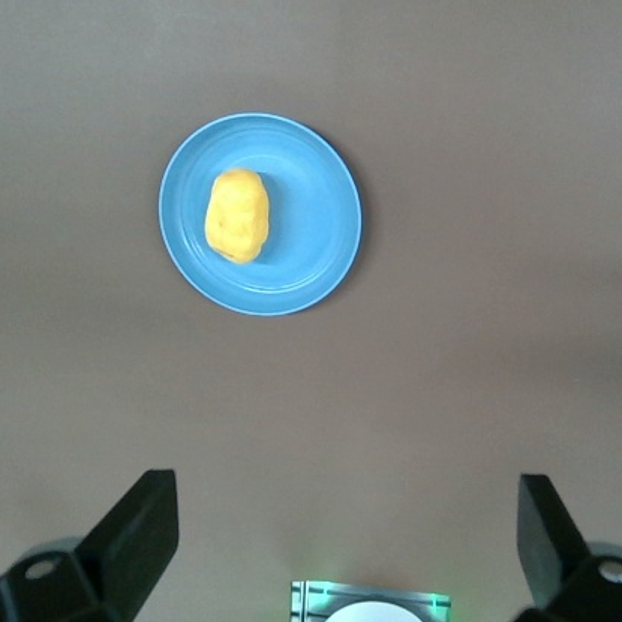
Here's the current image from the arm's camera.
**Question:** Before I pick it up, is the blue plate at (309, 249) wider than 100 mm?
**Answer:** yes

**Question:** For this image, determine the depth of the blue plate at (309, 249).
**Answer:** 58.6 cm

